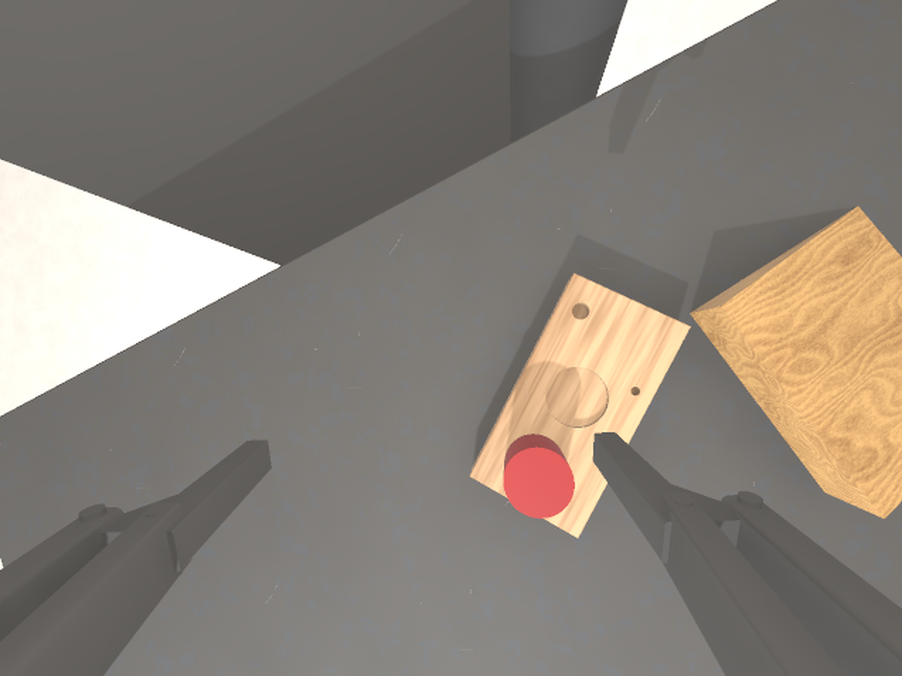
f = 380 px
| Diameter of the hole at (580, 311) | 0.9cm |
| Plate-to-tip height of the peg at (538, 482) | 3.0cm |
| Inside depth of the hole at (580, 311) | 0.8cm |
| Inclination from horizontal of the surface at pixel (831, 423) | 18 degrees |
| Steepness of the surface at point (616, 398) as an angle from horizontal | 1 degree |
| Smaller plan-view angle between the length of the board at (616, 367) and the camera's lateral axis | 63 degrees |
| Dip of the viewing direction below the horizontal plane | 81 degrees |
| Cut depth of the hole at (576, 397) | 0.4cm |
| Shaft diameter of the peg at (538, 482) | 3.3cm |
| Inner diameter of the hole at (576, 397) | 3.3cm |
